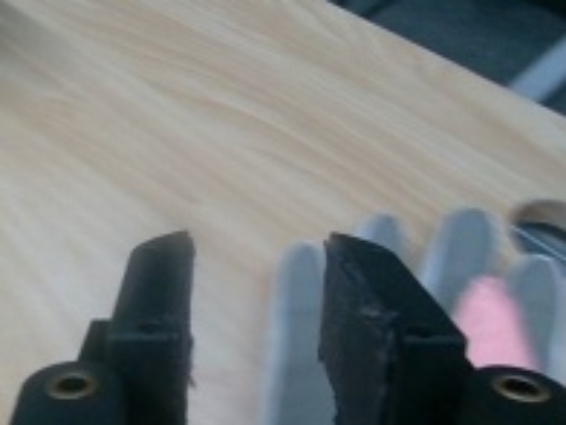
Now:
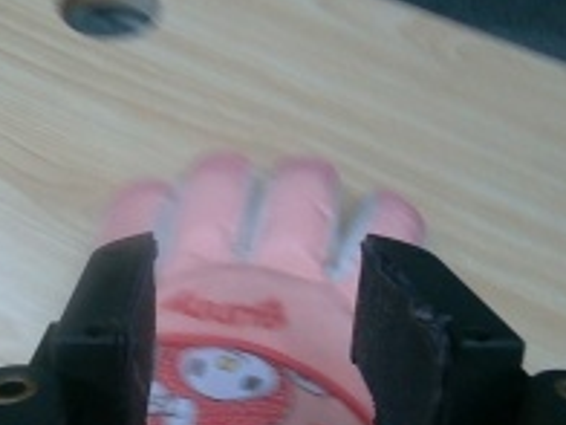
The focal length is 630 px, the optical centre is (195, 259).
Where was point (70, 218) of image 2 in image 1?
out of view
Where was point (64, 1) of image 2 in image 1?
[510, 222]
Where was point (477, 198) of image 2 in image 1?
out of view
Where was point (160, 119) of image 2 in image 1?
out of view
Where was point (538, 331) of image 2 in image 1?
out of view
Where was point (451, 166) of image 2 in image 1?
out of view
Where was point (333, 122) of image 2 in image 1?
out of view
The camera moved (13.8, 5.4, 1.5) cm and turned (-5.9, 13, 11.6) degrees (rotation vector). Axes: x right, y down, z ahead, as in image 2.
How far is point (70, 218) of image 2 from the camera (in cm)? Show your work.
Same point in image 1: out of view, so can't triangulate
Depth: about 23.9 cm
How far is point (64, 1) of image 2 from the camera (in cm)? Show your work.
Same point in image 1: (510, 222)
Lens distortion: small
Corrected for the turn = (510, 222) rotated by (5.9, -13, -11.6) degrees = (332, 117)
Disparity in x = 332 - 64 = 268 px
Pixels from centre = 332 - 195 = 137 px
Depth = (focal length * move right - pixels from centre * move ahead) / disparity = (630 * 13.8 - 137 * 1.5) / 268 = (8694 - 205.5) / 268 = 8488.5 / 268 = 31.7 cm
